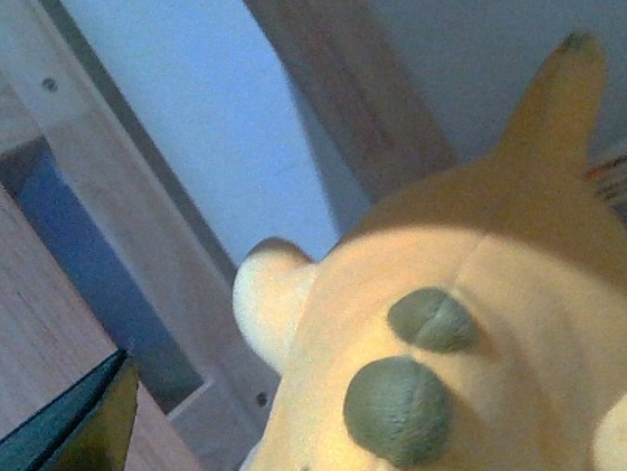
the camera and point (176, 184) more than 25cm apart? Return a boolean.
true
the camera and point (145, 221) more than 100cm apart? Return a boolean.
false
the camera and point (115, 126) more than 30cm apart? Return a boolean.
true
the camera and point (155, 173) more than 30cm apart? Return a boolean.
true
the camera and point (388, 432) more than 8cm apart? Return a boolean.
true
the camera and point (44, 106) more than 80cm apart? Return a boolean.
false
